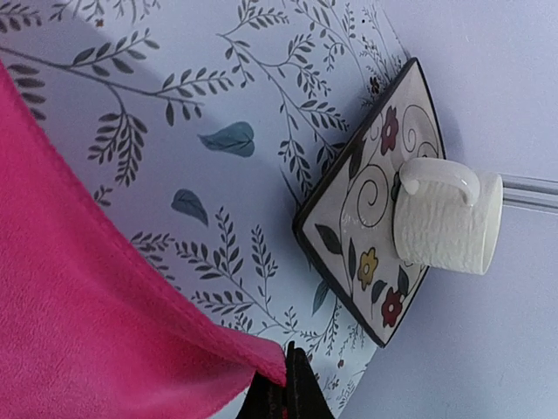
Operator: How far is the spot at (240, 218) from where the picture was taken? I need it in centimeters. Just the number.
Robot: 15.5
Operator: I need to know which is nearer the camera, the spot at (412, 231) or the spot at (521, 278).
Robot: spot at (412, 231)
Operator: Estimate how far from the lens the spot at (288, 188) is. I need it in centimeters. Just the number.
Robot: 17.5
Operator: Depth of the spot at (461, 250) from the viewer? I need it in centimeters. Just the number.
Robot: 20.5
